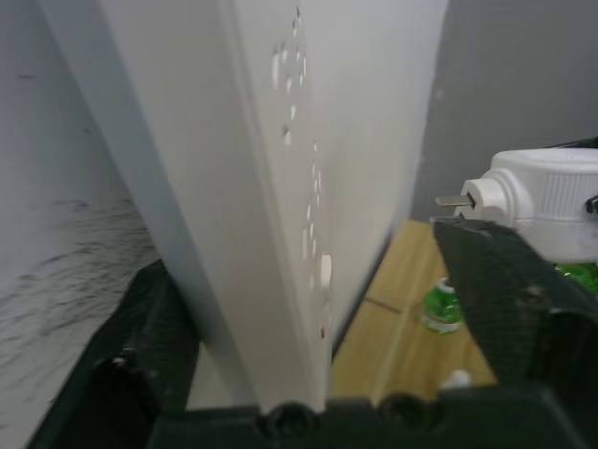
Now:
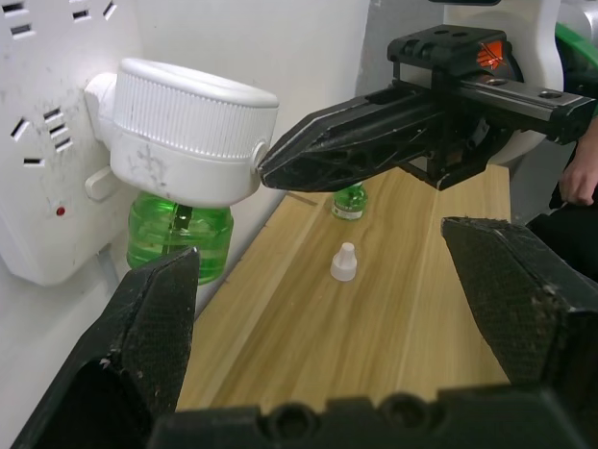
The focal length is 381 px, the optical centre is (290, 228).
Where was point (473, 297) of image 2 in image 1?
on the gripper
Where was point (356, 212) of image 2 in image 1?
[451, 324]
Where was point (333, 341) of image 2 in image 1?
out of view
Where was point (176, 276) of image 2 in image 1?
on the gripper
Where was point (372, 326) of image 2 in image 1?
out of view
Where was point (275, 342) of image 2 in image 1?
out of view
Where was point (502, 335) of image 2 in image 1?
on the gripper
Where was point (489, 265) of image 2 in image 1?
on the gripper
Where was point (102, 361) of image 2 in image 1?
on the gripper
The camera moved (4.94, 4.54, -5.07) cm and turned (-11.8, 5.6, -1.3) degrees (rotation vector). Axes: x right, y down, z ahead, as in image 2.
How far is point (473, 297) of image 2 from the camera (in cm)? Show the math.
Same point in image 1: it moves with the camera, so can't triangulate
Depth by eye ≈ 8.9 cm
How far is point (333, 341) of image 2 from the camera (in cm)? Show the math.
Same point in image 1: out of view, so can't triangulate
Depth by eye ≈ 37.5 cm
